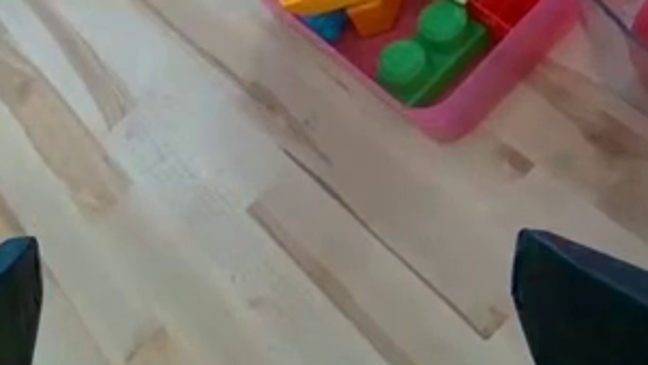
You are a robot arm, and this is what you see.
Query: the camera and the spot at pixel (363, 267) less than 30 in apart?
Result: Yes
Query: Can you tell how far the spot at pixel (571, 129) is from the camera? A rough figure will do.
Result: Maybe 39 cm.
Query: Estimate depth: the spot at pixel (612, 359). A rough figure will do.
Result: Maybe 10 cm.
